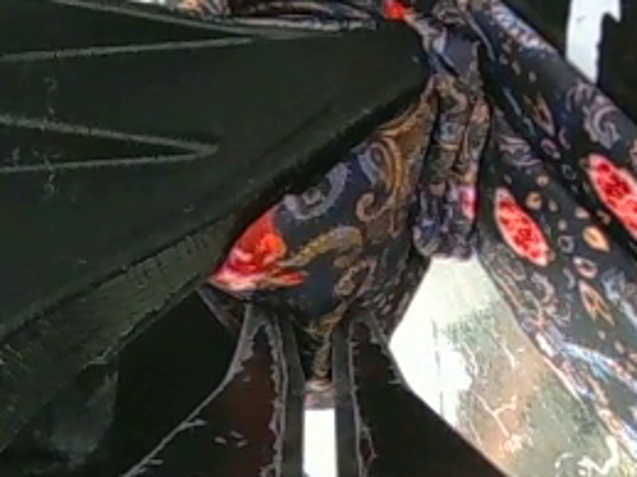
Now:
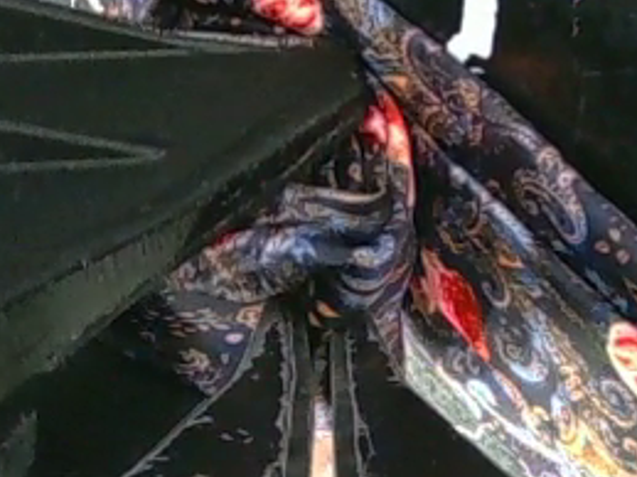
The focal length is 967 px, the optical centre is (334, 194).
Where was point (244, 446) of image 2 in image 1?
on the gripper
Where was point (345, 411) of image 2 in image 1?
on the gripper
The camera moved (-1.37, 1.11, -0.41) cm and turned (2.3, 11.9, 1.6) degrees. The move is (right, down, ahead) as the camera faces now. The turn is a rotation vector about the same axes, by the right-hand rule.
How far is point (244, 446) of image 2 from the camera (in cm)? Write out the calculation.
Match in image 1: it moves with the camera, so can't triangulate
Depth by eye ~ 8.8 cm
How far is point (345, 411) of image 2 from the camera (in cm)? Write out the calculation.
Match in image 1: it moves with the camera, so can't triangulate
Depth by eye ~ 9.8 cm
